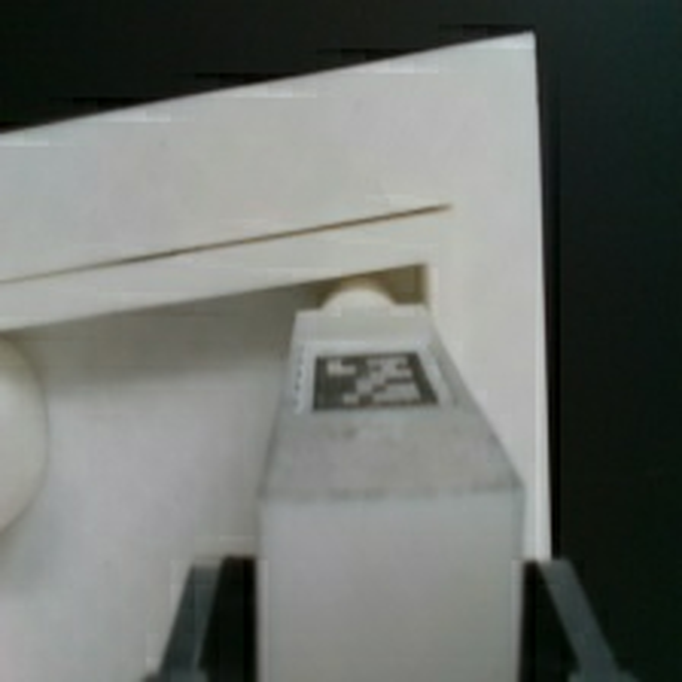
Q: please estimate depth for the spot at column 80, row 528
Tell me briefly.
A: Roughly 15.2 centimetres from the viewpoint.
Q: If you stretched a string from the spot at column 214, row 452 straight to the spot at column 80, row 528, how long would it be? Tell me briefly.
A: Around 4.5 centimetres.
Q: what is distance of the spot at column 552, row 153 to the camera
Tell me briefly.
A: Around 13.9 centimetres.
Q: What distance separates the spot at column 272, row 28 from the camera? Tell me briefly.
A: Somewhere near 14.0 centimetres.
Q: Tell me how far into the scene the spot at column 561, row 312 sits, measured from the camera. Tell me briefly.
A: It's 14.2 centimetres away.
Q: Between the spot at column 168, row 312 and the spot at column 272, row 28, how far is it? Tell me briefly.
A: My estimate is 5.6 centimetres.
